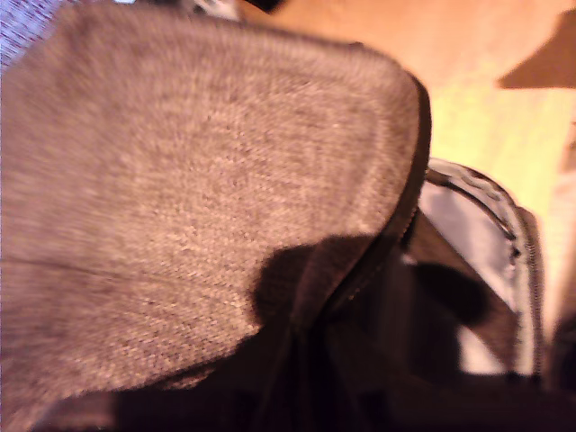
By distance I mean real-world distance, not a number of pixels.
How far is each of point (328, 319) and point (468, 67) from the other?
390 mm

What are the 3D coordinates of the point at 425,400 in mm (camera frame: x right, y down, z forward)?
(18, 24, 55)

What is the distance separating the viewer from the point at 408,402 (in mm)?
55

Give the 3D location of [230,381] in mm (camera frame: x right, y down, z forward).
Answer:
(-13, 32, 81)

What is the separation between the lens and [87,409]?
5.6cm

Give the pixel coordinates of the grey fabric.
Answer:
(198, 171)

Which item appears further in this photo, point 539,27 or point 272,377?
point 539,27

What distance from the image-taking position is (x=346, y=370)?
86 mm

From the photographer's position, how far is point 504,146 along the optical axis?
0.366 m

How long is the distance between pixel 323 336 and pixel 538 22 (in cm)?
43.8

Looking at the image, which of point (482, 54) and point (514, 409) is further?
point (482, 54)

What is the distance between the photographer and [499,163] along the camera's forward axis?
1.184ft

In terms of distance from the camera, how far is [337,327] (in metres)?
0.106

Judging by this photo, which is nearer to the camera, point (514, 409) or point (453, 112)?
point (514, 409)

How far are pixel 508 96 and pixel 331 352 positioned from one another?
0.376 meters

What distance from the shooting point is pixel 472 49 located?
418mm

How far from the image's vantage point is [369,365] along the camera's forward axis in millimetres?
87

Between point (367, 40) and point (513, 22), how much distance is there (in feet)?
0.499
